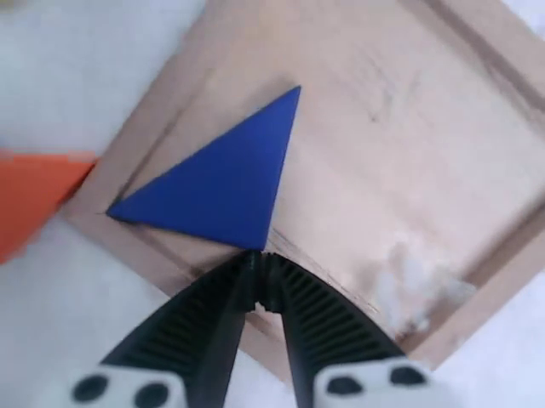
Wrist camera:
Checking: how far is pixel (24, 227) from my camera right now? Give it in mm. No need to be exact. Answer in a sentence.
=> The depth is 116 mm.
The dark blue triangle at (216, 182) — depth? Give it in mm. No need to be exact. Answer in a sentence.
=> It's 116 mm away.
In terms of depth, which comes first from the camera: the square wooden tray at (409, 128) or pixel (520, 339)? Answer in a sentence.
=> The nearer one is the square wooden tray at (409, 128).
